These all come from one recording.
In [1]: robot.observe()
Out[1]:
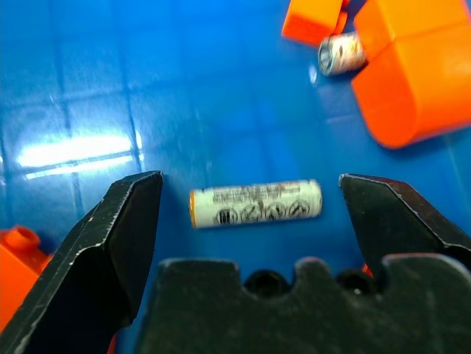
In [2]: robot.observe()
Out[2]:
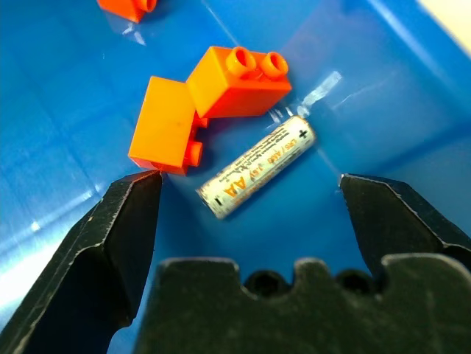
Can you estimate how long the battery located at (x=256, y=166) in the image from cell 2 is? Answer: About 0.046 m.
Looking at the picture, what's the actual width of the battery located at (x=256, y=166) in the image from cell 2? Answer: It's about 0.013 m across.
